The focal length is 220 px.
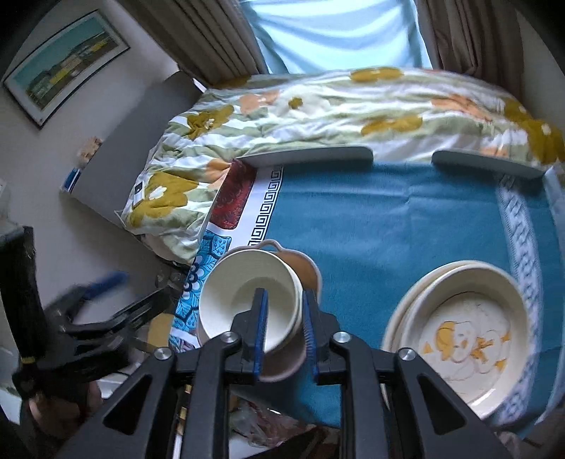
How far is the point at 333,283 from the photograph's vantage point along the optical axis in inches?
10.51

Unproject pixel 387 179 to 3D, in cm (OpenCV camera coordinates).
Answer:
(16.2, -9.5, 30.2)

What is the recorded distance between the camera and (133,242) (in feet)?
3.022

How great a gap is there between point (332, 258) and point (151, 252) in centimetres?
108.6

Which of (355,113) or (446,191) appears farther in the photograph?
(355,113)

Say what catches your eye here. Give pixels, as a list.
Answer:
- small loop handle (270, 242)

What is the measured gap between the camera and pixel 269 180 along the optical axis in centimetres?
40.3

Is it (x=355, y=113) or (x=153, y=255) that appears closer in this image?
(x=355, y=113)

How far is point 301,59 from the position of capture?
1.050 m

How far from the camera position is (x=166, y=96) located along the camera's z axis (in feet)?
3.213

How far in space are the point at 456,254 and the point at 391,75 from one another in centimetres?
93.0

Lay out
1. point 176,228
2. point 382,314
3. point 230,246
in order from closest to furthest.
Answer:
point 382,314 → point 230,246 → point 176,228

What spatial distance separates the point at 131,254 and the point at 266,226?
0.950m

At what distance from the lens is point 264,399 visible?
22.1 cm

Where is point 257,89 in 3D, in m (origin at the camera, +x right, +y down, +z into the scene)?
(-0.158, -0.887, 1.050)

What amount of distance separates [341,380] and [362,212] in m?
0.269

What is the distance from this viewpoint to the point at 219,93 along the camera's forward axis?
1.081 metres

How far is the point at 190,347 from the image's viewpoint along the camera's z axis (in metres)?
0.296
